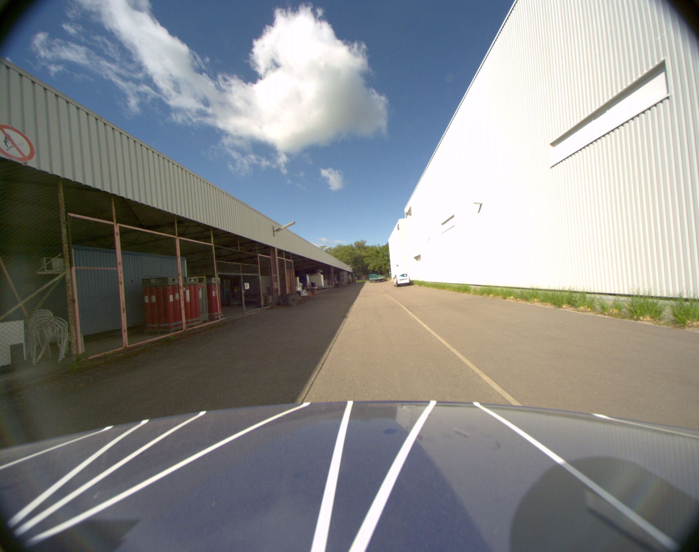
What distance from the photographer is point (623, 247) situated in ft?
26.3

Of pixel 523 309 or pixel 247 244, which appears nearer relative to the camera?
pixel 523 309

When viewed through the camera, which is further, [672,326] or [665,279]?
[665,279]

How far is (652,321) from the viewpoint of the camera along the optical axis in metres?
5.27

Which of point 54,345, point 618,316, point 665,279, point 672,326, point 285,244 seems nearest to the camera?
point 672,326

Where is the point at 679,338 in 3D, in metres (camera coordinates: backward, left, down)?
(-4.64, -6.23, 1.12)

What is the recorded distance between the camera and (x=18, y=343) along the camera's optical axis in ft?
15.9

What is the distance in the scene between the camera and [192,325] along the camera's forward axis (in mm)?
8902

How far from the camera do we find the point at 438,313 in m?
10.2

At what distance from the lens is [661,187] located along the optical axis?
684 cm

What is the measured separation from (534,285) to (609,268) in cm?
409

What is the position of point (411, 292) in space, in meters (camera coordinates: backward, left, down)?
(-22.66, -5.63, 1.24)

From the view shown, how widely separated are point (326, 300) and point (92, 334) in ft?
44.1

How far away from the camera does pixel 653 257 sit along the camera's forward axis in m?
7.15

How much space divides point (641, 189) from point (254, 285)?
62.0ft

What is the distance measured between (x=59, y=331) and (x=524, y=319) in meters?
11.9

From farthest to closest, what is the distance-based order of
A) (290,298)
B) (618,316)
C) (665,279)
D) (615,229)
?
(290,298) > (615,229) > (665,279) > (618,316)

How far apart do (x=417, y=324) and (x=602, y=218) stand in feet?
24.7

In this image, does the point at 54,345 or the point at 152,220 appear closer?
the point at 54,345

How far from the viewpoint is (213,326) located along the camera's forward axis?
9.76 metres

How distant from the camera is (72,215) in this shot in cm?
995

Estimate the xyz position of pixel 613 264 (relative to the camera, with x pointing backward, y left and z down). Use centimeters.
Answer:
(-839, -896, -51)

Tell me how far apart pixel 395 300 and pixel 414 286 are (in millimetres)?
14061
